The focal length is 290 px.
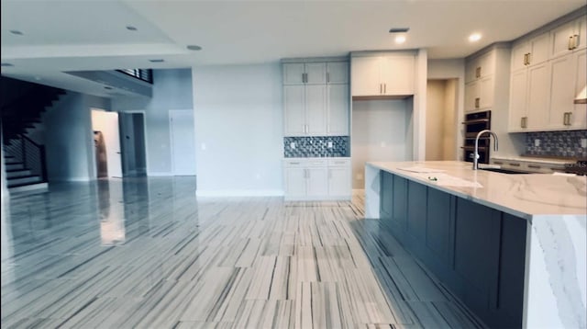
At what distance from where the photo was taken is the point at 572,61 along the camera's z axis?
146 inches

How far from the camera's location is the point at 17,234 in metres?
3.79

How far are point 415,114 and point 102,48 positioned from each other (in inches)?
221

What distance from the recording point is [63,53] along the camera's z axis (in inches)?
202

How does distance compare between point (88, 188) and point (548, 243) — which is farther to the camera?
point (88, 188)

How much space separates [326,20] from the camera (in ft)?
12.6

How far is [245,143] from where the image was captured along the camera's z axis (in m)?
6.11

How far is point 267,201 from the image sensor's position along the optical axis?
18.4ft

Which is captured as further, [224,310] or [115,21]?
[115,21]

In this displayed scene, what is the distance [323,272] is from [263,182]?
371 centimetres

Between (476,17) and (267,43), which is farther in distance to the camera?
(267,43)

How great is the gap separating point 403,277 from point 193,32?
4075 millimetres

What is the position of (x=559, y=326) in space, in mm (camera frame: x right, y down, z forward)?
(1142, 696, 1265)

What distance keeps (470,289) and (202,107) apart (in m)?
5.54

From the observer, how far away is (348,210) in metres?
4.79

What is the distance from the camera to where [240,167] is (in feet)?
20.2

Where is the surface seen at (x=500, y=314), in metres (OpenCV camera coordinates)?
(1.22, 0.89, 1.74)

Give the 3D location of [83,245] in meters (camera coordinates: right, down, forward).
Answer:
(-2.39, 0.93, 3.36)

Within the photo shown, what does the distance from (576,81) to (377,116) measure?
2.96 meters

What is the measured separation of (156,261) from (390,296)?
2192 mm

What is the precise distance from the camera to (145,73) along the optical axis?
30.2 feet

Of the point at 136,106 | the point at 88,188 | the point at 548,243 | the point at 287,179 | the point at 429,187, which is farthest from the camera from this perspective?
the point at 136,106

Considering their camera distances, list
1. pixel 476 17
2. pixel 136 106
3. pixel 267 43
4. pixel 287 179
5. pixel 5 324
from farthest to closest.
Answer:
pixel 136 106
pixel 287 179
pixel 267 43
pixel 476 17
pixel 5 324
